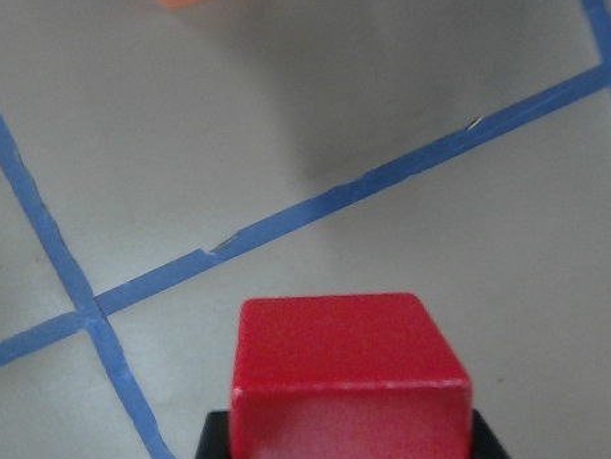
Camera-to-spot at pixel (16, 300) range? (Unit: cm)
25.7
What's the camera depth reading for the spot at pixel (263, 202)? (Unit: cm)
25.8
Tell me if the spot at pixel (334, 313) is nearer to the camera than 40 cm.
Yes
